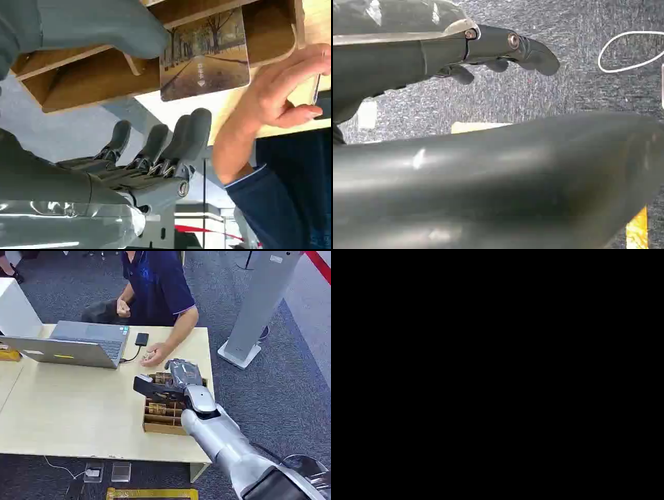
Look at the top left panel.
The actual distance between point [253, 199] and point [297, 95] is close to 22.1 centimeters.
Point [257, 205] sits 43.1 centimeters from the camera.
Measured from the camera, point [253, 199] is 43.4 centimeters away.
The camera is separated from point [297, 95] by 34.0 centimeters.
The range from the camera to point [280, 208] is 42.0 centimeters.
From point [280, 208] to point [257, 205] it is 4.4 centimeters.
